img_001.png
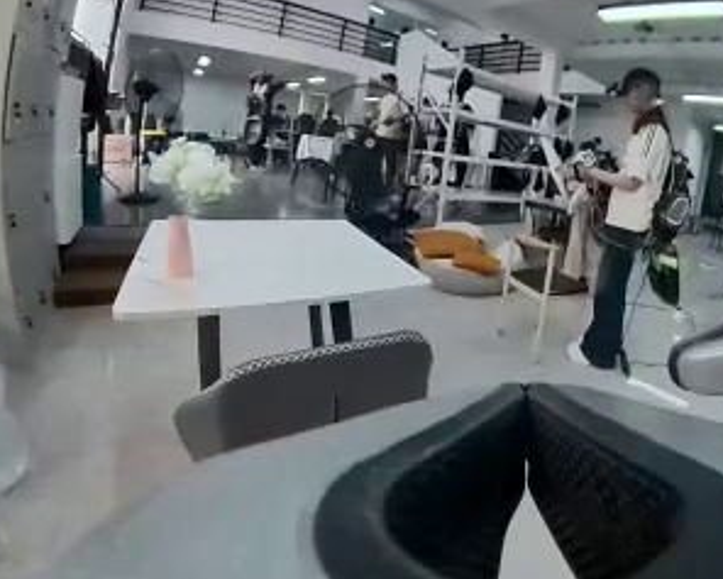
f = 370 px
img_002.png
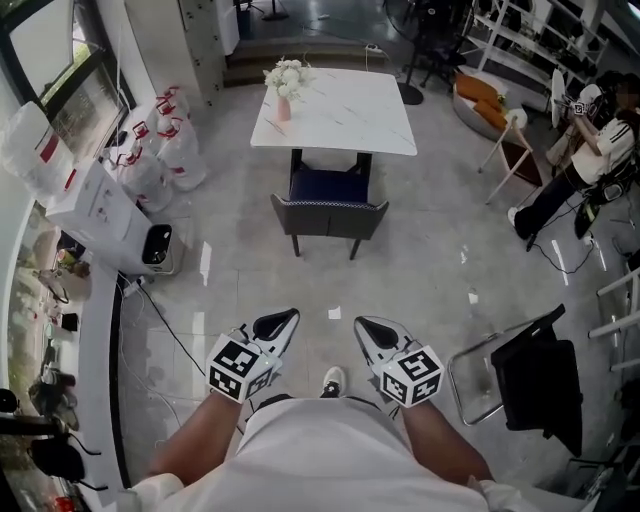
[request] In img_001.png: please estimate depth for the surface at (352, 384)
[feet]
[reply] About 1.9 feet.
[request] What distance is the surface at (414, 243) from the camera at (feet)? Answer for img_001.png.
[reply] The camera is 10.0 feet from the surface at (414, 243).
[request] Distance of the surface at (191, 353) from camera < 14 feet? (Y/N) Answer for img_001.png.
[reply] Y
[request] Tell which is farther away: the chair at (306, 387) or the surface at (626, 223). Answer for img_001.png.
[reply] It's the surface at (626, 223).
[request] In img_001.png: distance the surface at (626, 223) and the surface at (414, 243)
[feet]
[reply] They're about 5.9 feet apart.
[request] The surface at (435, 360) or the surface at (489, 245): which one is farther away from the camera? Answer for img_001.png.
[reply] I'd go with the surface at (489, 245).
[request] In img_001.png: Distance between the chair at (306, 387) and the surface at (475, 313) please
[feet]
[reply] 6.9 feet or so.
